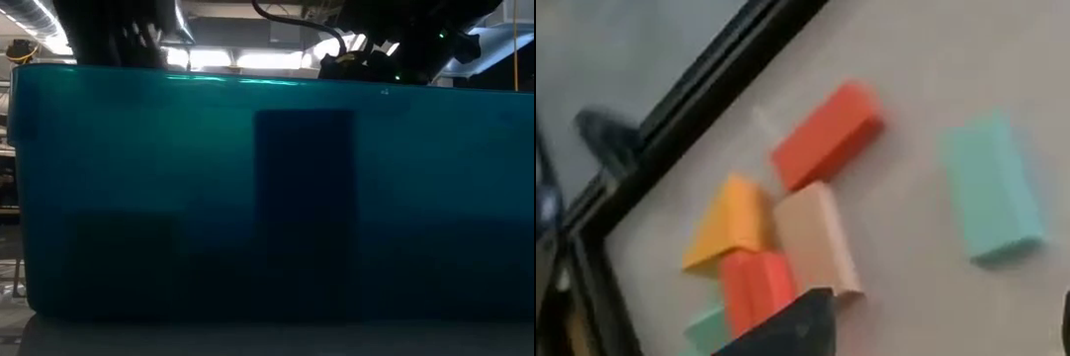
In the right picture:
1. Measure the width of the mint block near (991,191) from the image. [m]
0.034 metres.
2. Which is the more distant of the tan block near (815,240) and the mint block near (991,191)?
The tan block.
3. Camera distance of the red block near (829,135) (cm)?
29.7 centimetres.
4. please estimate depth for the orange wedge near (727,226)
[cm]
30.2 centimetres.
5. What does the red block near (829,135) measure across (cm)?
3.5 centimetres.
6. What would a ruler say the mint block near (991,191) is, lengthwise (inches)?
2.6 inches.
